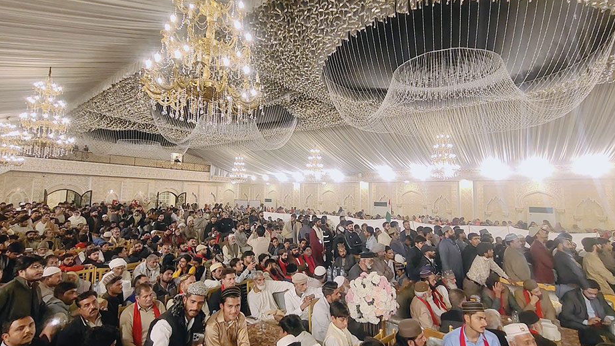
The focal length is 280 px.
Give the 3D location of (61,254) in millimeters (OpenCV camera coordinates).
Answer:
(-4022, 1319, 4684)

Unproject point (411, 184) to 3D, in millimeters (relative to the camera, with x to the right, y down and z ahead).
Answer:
(4886, 501, 13277)

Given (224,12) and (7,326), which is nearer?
(7,326)

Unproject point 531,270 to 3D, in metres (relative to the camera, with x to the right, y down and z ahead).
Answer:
(3.79, 1.63, 4.81)

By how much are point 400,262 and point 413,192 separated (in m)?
9.19

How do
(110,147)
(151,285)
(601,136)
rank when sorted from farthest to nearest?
(110,147), (601,136), (151,285)

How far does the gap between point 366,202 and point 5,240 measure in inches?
506

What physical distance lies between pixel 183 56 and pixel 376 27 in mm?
2922

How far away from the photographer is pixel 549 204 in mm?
10431

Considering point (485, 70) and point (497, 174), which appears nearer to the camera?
point (485, 70)

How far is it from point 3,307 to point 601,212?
14.4 metres

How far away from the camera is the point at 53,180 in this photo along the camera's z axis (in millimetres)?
13405

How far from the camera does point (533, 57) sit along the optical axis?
5.02 metres

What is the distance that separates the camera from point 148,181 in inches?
657

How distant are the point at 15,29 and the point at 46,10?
1.98 ft

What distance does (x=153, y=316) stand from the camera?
8.49 feet

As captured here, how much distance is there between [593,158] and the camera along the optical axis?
8.39 meters

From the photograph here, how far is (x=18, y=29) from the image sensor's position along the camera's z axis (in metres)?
3.16

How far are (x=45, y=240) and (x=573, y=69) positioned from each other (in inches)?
379

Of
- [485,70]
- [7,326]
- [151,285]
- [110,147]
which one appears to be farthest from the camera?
[110,147]

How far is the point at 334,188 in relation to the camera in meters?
15.9

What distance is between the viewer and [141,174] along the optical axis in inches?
631

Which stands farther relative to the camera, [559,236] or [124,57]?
[559,236]
